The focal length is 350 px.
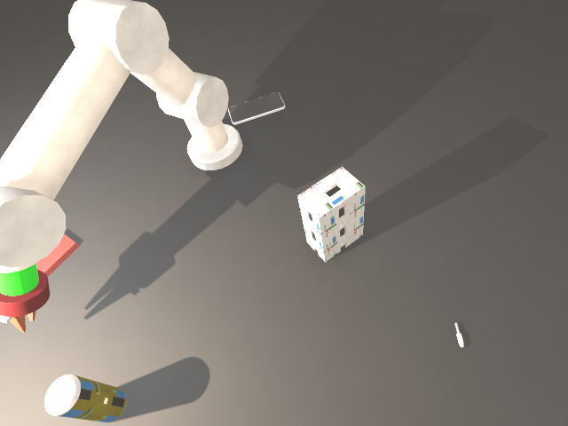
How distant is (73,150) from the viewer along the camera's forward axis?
52.6 centimetres

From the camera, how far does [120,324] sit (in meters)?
0.689

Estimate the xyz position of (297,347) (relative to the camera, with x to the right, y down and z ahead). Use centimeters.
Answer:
(2.4, 23.4, 61.2)

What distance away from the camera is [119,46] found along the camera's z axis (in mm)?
536

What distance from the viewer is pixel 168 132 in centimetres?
99.6

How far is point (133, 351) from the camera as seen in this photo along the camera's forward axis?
654 millimetres

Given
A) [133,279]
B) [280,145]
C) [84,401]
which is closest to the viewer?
[84,401]

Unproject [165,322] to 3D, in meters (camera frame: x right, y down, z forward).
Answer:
(-0.228, 0.211, 0.676)

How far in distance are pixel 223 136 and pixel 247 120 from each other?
136mm

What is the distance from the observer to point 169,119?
3.378 ft

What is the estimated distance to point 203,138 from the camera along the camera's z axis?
83.1cm

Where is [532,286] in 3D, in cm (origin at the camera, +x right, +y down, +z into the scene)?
(42.8, 12.6, 60.8)

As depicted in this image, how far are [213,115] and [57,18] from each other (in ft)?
4.370

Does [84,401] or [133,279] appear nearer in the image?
[84,401]

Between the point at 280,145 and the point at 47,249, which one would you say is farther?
the point at 280,145

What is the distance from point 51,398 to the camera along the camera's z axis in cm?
49.6

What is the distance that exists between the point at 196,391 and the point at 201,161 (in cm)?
50.8

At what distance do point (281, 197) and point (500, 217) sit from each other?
446mm

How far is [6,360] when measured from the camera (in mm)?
684

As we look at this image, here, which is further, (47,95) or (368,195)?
(368,195)

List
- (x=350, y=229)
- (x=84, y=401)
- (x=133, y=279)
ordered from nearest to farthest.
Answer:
(x=84, y=401), (x=350, y=229), (x=133, y=279)

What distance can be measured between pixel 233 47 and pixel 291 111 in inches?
16.25

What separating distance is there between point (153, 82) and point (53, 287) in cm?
49.1
